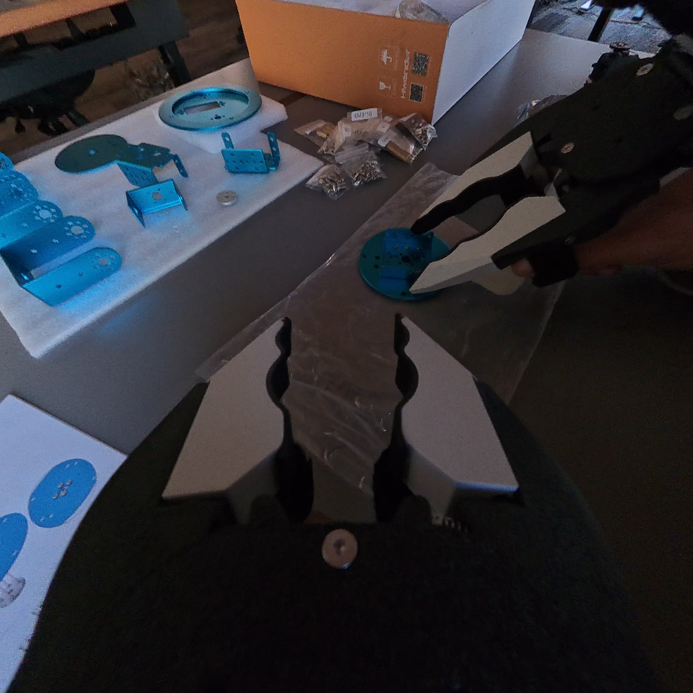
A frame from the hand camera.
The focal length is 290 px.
**Looking at this photo, what's the depth of point x=295, y=237 (centimetres)? Answer in a sentence.**
The camera is 26.9 cm from point x=295, y=237.

**Looking at this photo, what's the depth of the disc at pixel x=378, y=262 (centimetres)? Answer in a sentence.**
The camera is 24.4 cm from the disc at pixel x=378, y=262.

**Looking at this photo, what's the depth of the open booklet at pixel x=37, y=469 (centimetres)? Answer in a sentence.**
The camera is 17.7 cm from the open booklet at pixel x=37, y=469.

**Looking at this photo, what's the depth of the bag at pixel x=337, y=375 (centimetres)? Answer in a sentence.**
The camera is 20.1 cm from the bag at pixel x=337, y=375.

**Looking at this photo, what's the depth of the small silver hub at pixel x=227, y=198 (centimetres)? Answer in a sentence.**
The camera is 28.7 cm from the small silver hub at pixel x=227, y=198.

**Looking at this photo, what's the depth of the orange box at pixel x=337, y=48 (centimetres)? Answer in a sentence.**
The camera is 34.1 cm from the orange box at pixel x=337, y=48.

**I want to know how far point x=194, y=23 is from the camera. I need it in centimetres. Tell me briefly.**
Maybe 269.8 cm.

**What distance is point x=99, y=407 from the camera at (centimetres)? Tell me briefly.**
Depth: 19.5 cm.

